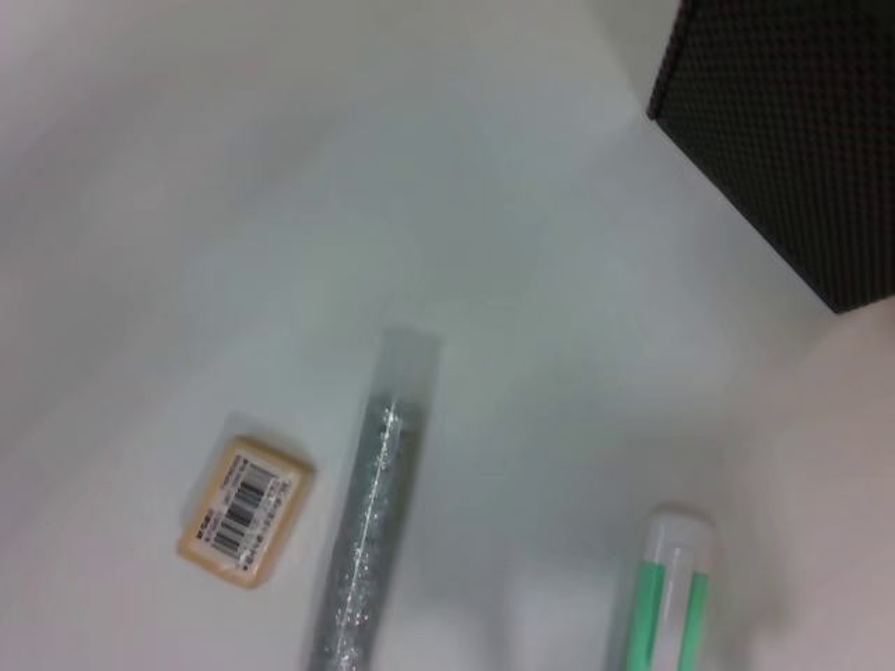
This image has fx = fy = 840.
<question>How far back from the lens is the eraser?
1. 213 mm
2. 765 mm
3. 403 mm</question>
<answer>1</answer>
<question>Set the gripper width for the eraser: how wide is it? Report lengths in millimetres.</question>
<answer>24 mm</answer>
<question>what is distance between the grey stick at column 372, row 531 and the pen holder at column 797, row 126
1. 266 mm
2. 131 mm</question>
<answer>2</answer>
<question>the grey stick or the pen holder nearer to camera
1. the pen holder
2. the grey stick</question>
<answer>1</answer>
<question>Estimate the physical length of the eraser from the picture.
1. 34 mm
2. 47 mm</question>
<answer>1</answer>
